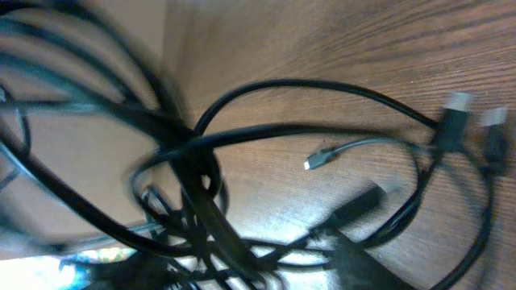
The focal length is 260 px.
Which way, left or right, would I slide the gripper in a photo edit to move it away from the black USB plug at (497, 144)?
left
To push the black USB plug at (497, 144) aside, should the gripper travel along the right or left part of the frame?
right
